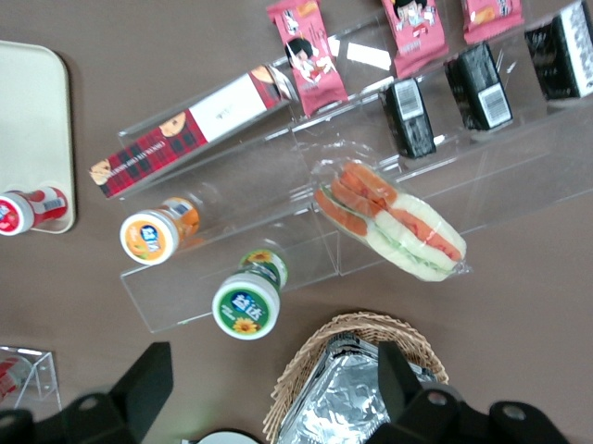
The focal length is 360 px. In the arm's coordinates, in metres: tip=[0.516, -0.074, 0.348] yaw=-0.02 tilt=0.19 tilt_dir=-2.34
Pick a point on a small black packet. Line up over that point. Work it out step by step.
Small black packet: pixel (473, 74)
Where the gripper would land: (317, 222)
Offset right in the image ≈ 0.135 m
Offset up in the image ≈ 0.133 m
Image right, in the arm's axes = (cos(yaw), sin(yaw)) = (cos(-0.02), sin(-0.02)) = (1.000, -0.020)
Image up, in the arm's axes = (-sin(yaw), cos(yaw)) = (0.020, 1.000)
Move = offset right × image right + offset up × image up = 0.135 × (1.000, -0.020) + 0.133 × (0.020, 1.000) = (0.138, 0.130) m
Goal = tip + move = (0.516, -0.074) + (0.138, 0.130) = (0.654, 0.056) m
Distance to move = √(0.138² + 0.130²) = 0.190 m
Lined up before the move (within 0.02 m)? 0.190 ≥ 0.02, so no
